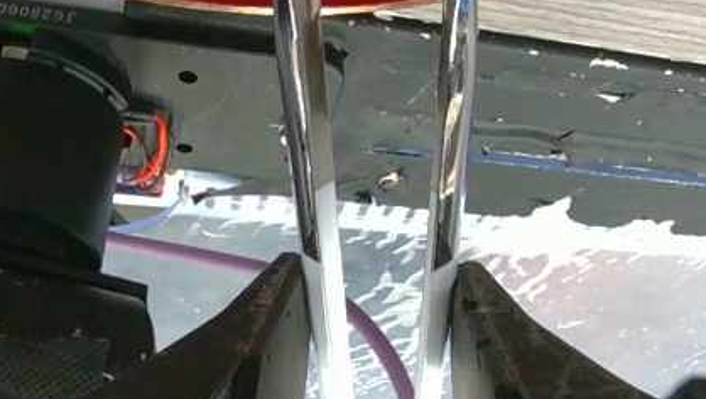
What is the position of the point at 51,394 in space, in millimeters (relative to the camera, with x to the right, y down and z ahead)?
(-64, 42, 160)

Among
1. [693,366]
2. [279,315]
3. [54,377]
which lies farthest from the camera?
[693,366]

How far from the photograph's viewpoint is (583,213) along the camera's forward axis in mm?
333

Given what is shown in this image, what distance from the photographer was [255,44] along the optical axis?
235 millimetres

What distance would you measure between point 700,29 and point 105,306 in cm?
20.4

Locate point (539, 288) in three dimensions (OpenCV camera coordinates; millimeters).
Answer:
(104, 49, 403)

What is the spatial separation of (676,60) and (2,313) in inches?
8.75

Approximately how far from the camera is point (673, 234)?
353 millimetres

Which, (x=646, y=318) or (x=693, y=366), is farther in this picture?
(x=693, y=366)

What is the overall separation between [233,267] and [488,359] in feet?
0.909

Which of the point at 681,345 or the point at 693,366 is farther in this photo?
the point at 693,366

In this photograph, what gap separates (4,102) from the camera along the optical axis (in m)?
0.207

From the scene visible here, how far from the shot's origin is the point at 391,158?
28.8 cm

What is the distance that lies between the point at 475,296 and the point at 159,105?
0.558 ft

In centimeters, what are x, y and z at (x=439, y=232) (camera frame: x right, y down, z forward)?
(1.6, 0.6, 13.1)

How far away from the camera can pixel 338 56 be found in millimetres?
244

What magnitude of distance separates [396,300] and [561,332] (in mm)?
124

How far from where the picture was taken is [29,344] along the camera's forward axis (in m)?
0.161

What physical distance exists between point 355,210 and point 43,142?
0.491ft

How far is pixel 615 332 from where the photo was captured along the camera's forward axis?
46.5cm

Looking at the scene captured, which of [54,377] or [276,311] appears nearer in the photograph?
[276,311]

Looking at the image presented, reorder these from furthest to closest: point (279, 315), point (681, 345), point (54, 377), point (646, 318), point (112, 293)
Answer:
1. point (681, 345)
2. point (646, 318)
3. point (112, 293)
4. point (54, 377)
5. point (279, 315)

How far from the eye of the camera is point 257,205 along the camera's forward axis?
0.318 metres
